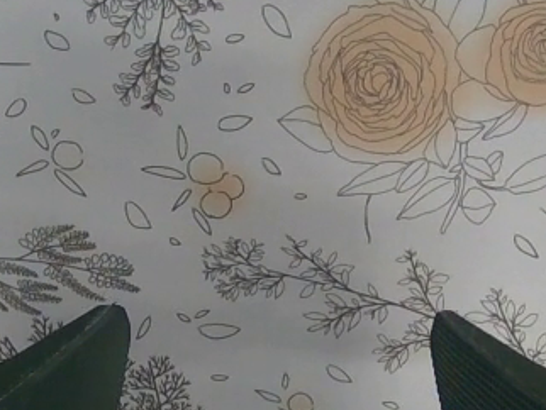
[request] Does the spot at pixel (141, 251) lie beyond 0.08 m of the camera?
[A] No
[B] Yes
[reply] B
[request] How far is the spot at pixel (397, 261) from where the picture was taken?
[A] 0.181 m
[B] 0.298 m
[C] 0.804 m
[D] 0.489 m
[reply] A
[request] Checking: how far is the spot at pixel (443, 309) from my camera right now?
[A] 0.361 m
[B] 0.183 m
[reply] B
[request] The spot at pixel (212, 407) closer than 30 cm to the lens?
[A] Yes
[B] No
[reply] A
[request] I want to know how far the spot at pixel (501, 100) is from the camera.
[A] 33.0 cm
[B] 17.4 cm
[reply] B
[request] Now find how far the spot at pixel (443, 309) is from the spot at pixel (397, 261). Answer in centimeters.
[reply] 1.9 cm.
